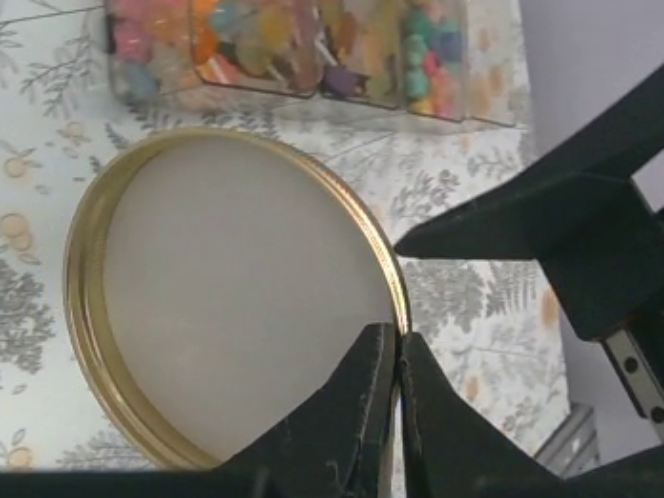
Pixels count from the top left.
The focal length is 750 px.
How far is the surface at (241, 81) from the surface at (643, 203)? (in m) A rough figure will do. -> ~0.24 metres
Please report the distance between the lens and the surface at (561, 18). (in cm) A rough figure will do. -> Somewhere near 73 centimetres.
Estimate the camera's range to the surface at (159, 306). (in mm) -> Estimated at 164 millimetres.
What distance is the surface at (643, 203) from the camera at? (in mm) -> Somewhere near 250 millimetres.
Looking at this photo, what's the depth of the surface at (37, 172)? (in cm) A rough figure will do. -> The surface at (37, 172) sits about 33 centimetres away.
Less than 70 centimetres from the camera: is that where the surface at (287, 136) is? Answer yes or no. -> Yes.
